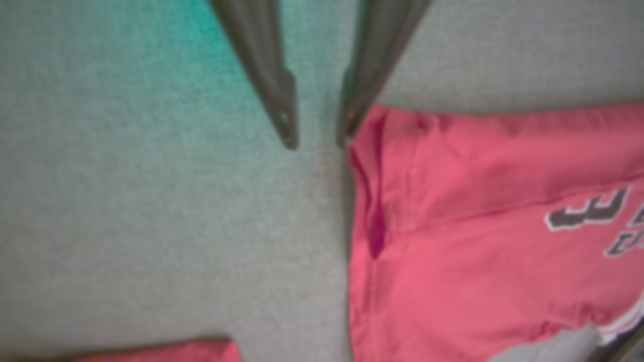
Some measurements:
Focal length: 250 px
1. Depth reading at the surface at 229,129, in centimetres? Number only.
10.6
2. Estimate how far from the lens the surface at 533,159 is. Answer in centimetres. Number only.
12.7
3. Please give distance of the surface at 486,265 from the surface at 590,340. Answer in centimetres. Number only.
266.4
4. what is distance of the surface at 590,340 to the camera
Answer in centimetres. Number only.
164.4
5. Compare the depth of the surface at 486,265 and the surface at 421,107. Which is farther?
surface at 486,265
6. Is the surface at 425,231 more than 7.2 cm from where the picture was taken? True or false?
True.
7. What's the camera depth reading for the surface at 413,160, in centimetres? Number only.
10.0
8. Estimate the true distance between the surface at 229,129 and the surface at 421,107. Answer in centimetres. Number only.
9.0
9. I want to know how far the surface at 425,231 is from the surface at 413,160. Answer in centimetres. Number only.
3.4
